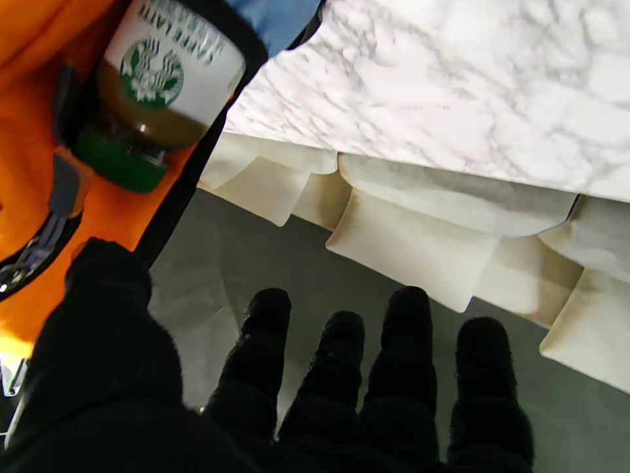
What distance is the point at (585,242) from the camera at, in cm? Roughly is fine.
55 centimetres
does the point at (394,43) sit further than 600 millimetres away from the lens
no
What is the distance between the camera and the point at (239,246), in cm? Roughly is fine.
86 centimetres
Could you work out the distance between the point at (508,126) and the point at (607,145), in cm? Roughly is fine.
7 centimetres
